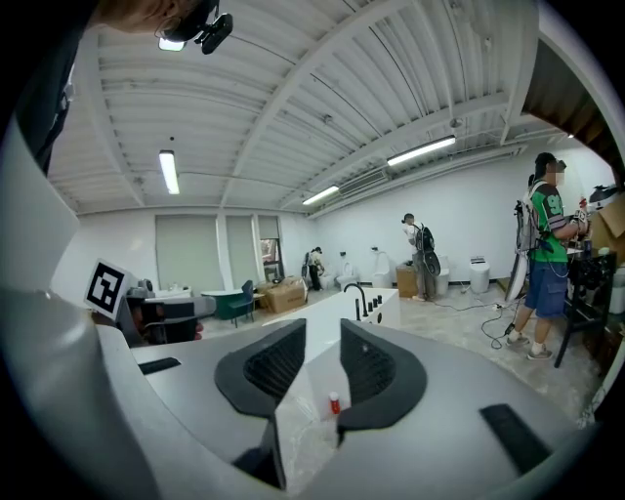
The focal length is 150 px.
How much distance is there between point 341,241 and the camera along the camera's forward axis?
4921 mm

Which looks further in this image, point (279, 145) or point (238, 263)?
point (238, 263)

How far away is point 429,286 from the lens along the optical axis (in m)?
2.400

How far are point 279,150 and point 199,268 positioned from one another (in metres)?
3.317

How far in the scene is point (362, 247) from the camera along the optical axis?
14.336ft

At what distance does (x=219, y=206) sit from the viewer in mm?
3371

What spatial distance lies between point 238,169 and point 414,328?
3.599 m

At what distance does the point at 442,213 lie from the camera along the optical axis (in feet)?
9.045

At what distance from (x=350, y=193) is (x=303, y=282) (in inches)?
104.30

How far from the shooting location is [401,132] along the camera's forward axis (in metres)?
1.782

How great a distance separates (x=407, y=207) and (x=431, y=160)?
4.308 feet

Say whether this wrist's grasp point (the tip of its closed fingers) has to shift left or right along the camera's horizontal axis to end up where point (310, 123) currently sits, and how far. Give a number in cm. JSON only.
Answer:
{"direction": "left", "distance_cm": 12.2}

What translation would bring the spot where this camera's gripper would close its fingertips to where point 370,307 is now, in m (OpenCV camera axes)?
(0.477, 0.496, 1.152)

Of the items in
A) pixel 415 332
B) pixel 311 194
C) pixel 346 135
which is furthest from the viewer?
pixel 311 194

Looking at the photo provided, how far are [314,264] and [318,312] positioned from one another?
9.637ft

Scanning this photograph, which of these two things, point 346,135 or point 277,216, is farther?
point 277,216

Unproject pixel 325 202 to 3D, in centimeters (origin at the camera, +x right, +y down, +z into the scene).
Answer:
(22.0, -151.8, 488.6)

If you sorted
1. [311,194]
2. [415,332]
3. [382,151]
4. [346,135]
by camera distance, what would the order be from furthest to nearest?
[311,194], [382,151], [346,135], [415,332]

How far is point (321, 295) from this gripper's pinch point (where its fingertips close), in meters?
4.154

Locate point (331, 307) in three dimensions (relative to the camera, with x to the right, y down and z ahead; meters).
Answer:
(0.159, 0.776, 1.827)

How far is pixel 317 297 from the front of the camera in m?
3.888

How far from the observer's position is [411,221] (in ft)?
8.534

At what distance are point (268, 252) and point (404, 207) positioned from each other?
4.184m

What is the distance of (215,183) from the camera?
8.662ft

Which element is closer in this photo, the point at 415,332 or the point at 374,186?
the point at 415,332

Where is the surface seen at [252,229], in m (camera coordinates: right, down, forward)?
(-2.029, -0.556, 4.240)

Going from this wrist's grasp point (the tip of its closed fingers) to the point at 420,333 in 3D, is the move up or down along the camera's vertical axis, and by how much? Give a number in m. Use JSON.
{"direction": "down", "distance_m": 1.037}
